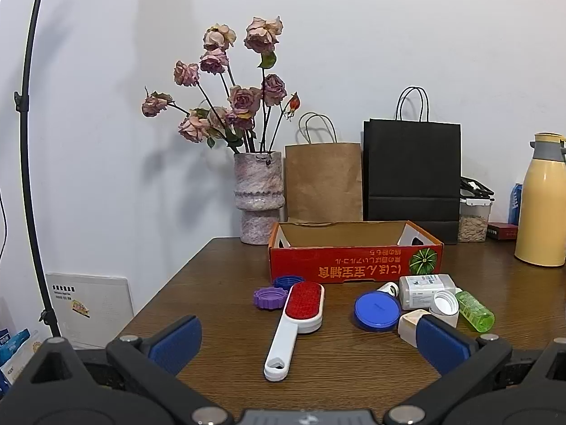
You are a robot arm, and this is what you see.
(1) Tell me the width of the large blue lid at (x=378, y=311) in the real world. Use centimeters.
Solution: 6.6 cm
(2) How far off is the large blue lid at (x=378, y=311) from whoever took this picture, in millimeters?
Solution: 450 mm
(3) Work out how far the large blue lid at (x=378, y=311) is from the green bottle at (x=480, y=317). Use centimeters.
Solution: 14.8 cm
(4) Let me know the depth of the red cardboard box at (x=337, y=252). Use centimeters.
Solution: 59.5 cm
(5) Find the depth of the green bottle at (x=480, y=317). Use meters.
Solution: 0.414 m
